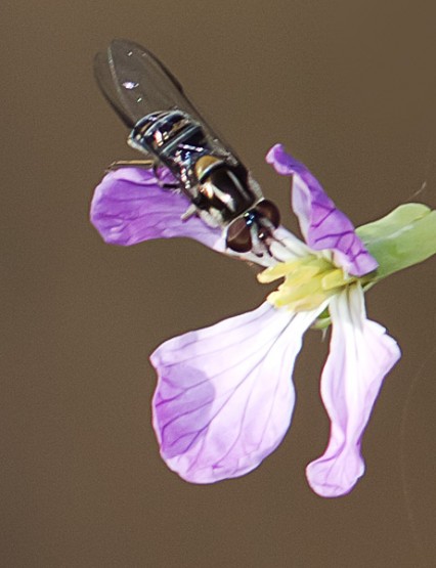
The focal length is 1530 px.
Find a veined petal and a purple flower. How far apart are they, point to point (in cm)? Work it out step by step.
Veined petal: pixel (349, 390), depth ≈ 5.2 cm
Purple flower: pixel (263, 342), depth ≈ 5.8 cm
Offset in the image plane ≈ 0.3 cm
Depth offset = 5.8 - 5.2 = 0.6 cm
Total distance = √(offset in the image plane² + depth offset²) = √(0.3² + 0.6²) = 0.7 cm
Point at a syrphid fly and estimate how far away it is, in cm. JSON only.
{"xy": [184, 146], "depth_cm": 5.5}
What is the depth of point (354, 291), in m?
0.055
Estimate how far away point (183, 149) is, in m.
0.055
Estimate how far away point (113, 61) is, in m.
0.057
